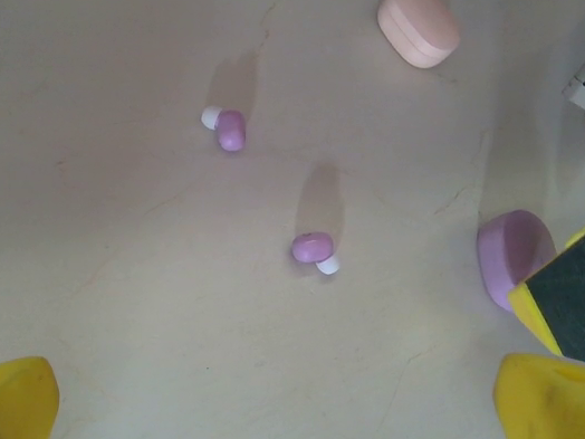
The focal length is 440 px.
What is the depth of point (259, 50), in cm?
26.0
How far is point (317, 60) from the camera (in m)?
0.27
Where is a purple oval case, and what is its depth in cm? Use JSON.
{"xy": [516, 244], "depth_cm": 25.0}
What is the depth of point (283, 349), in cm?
20.9
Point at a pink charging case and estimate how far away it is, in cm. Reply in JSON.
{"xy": [416, 22], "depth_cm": 28.0}
